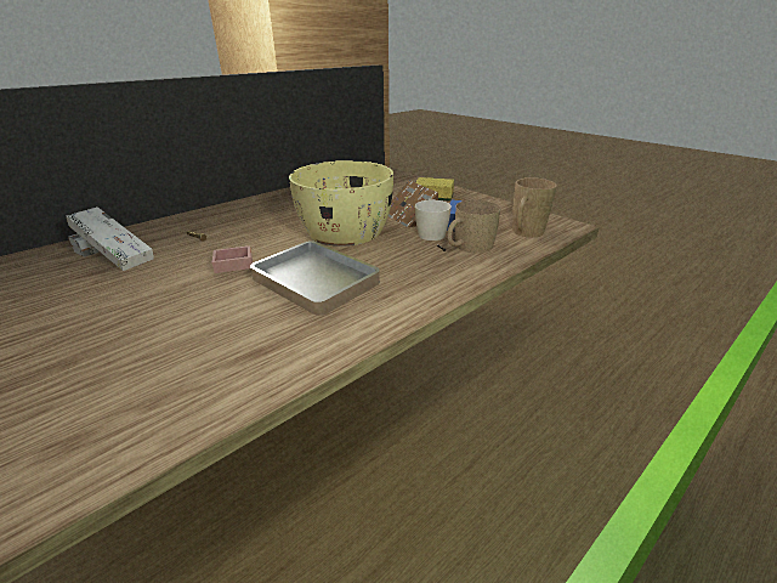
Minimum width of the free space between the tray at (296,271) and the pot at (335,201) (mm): 29
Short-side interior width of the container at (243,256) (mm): 46
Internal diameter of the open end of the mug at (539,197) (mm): 77
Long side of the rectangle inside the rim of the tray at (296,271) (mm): 188
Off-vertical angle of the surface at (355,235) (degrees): 22
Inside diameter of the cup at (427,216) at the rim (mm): 73
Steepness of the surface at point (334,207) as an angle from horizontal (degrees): 86
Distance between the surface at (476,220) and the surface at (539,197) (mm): 161
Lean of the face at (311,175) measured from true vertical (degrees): 2
